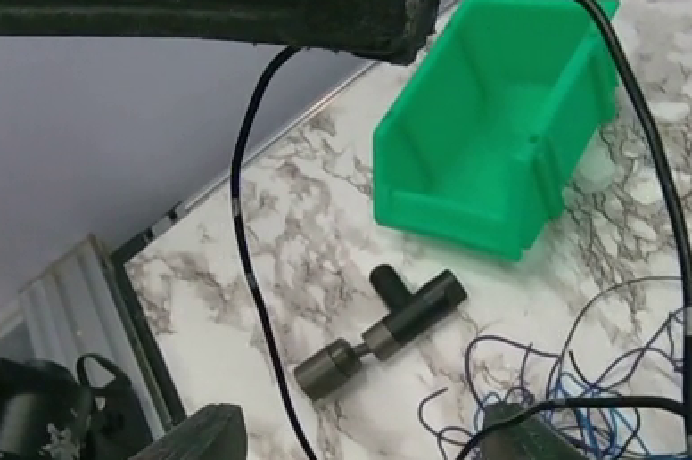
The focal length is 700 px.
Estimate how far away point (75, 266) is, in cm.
68.1
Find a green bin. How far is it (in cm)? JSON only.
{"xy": [484, 136], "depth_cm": 55.2}
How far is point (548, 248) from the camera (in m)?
0.479
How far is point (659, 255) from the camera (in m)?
0.445
